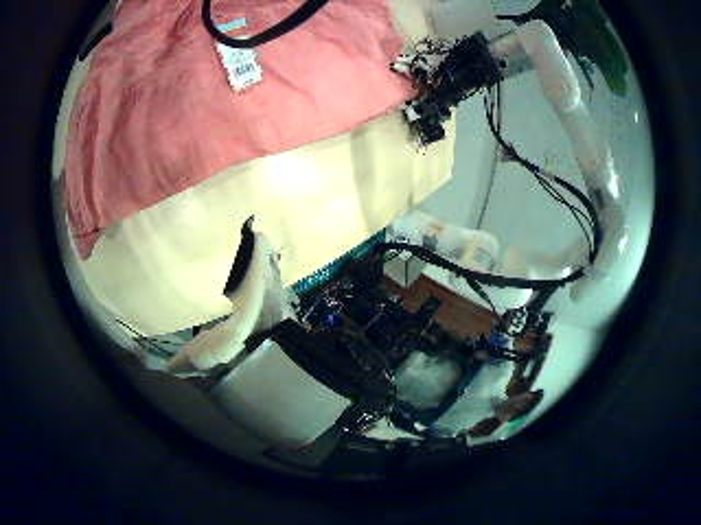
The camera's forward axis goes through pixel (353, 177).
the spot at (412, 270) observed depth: 120 centimeters
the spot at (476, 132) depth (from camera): 88 centimeters
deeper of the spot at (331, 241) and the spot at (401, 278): the spot at (401, 278)
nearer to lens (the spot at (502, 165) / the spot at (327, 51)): the spot at (327, 51)
